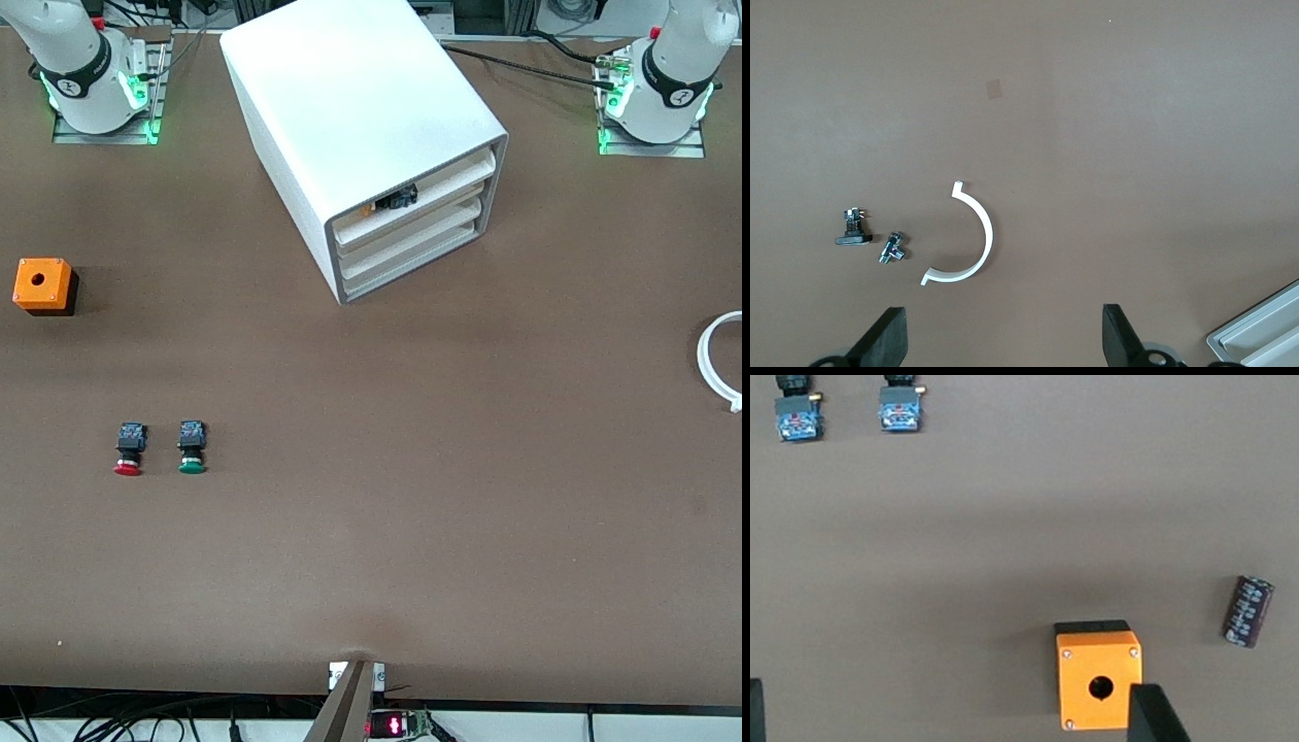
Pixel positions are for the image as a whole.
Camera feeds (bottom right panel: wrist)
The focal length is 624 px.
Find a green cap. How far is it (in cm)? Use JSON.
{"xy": [797, 396], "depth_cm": 55.9}
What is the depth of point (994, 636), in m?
0.611
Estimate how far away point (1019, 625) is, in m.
0.609
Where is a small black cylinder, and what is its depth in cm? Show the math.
Location: (1248, 610)
Endpoints: (1235, 645), (1258, 577)
Apparent size = sqrt((1258 - 1235)^2 + (645 - 577)^2) = 72 px
Actual size: about 6.7 cm
Depth = focal length * actual size / apparent size = 624 * 6.7 / 72 = 58.1 cm
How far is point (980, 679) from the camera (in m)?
0.617
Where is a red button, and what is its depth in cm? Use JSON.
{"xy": [899, 386], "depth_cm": 55.6}
